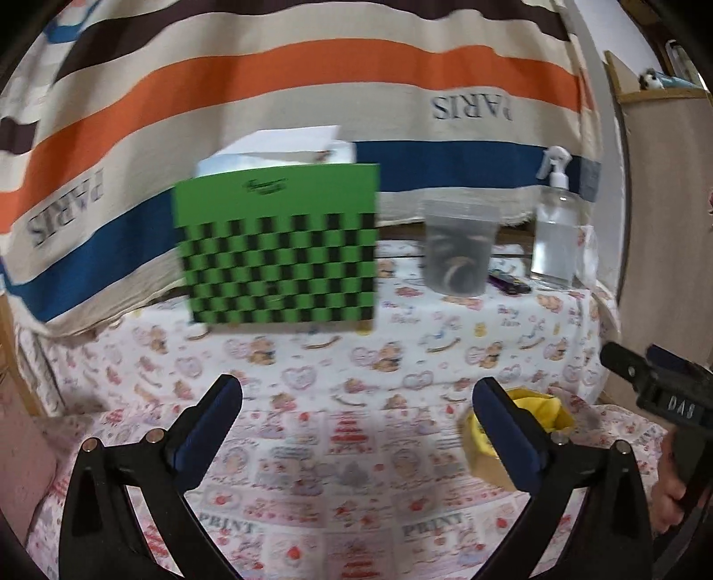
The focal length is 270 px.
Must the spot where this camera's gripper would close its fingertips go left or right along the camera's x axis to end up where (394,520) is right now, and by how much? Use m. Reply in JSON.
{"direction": "right", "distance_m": 0.034}

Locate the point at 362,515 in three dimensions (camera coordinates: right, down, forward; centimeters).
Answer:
(0.7, 18.9, 18.3)

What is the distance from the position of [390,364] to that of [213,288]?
7.68 inches

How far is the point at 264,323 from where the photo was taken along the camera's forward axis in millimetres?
260

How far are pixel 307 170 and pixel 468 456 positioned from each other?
1.012ft

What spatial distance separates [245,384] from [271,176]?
0.733 ft

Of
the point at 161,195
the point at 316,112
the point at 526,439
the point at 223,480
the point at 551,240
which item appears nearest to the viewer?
the point at 526,439

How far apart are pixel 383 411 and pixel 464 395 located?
10.9 centimetres

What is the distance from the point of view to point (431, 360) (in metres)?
0.29

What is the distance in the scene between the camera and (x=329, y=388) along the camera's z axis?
29.6 cm

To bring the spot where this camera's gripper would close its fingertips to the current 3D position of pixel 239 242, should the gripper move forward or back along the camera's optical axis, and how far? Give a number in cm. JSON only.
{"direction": "forward", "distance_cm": 7.6}

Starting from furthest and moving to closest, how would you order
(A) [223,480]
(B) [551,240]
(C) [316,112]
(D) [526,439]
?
(B) [551,240], (C) [316,112], (A) [223,480], (D) [526,439]

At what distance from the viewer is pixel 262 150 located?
21.8 centimetres

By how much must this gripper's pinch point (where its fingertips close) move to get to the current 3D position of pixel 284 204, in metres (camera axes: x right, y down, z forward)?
(-0.054, -0.108, 0.069)

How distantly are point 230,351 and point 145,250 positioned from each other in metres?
0.15

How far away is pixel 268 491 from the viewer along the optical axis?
201 mm

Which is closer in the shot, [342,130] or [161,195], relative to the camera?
[161,195]

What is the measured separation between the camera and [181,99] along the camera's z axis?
185 mm

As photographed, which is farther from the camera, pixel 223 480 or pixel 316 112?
pixel 316 112

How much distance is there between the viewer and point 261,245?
0.688ft

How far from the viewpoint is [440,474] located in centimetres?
22.1

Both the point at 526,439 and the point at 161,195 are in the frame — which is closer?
the point at 526,439

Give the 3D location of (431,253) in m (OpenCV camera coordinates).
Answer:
(0.088, -0.051, 0.303)

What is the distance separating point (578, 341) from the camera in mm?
295

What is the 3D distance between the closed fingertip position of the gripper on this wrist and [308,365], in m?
0.16

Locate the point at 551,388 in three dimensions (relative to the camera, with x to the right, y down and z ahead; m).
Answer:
(0.304, 0.139, 0.324)

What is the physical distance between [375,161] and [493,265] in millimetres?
233
